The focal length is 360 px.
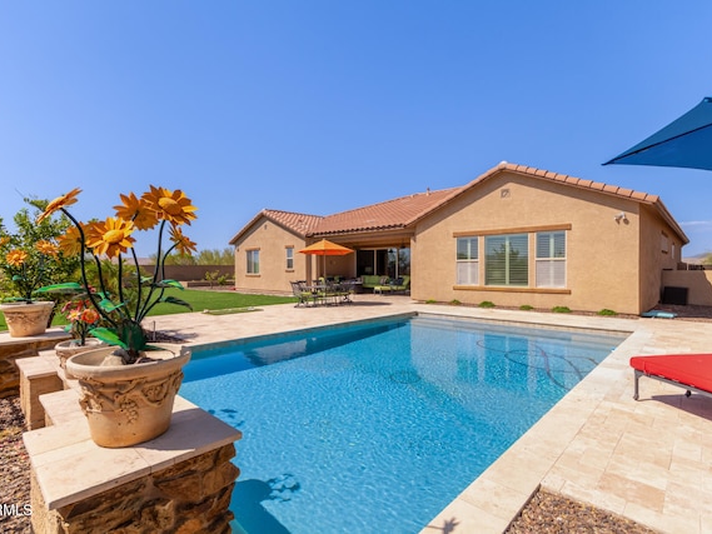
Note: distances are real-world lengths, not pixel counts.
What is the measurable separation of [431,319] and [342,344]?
4480 mm

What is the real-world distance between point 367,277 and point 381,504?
58.4ft

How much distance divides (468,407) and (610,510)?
2.94m

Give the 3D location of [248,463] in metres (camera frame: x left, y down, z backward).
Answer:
(1.23, 2.24, -4.01)

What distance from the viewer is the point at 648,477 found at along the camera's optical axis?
3.08 metres

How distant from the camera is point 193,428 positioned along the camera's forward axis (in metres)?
2.31

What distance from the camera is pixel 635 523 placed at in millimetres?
2525

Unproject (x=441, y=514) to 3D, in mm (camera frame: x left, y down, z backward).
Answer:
(-609, 1785, -2590)

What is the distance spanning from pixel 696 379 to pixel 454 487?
309cm

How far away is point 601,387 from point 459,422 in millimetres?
2234

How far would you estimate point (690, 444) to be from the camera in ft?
12.1

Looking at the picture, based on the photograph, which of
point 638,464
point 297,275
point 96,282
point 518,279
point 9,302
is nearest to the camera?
point 638,464

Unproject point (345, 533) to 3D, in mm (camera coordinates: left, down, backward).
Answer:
(89, 2280, -3046)

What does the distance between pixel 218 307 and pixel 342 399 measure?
1064 cm

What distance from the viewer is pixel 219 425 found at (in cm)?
237

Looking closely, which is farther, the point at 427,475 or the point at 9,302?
the point at 9,302

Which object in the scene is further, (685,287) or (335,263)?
(335,263)

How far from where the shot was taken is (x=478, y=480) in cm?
300

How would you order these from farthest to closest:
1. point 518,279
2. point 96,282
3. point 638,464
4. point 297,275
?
point 297,275
point 518,279
point 96,282
point 638,464

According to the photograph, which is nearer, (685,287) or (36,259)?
(36,259)

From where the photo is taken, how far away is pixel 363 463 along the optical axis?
158 inches

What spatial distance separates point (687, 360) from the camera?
4787 millimetres

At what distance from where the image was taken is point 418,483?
12.0ft
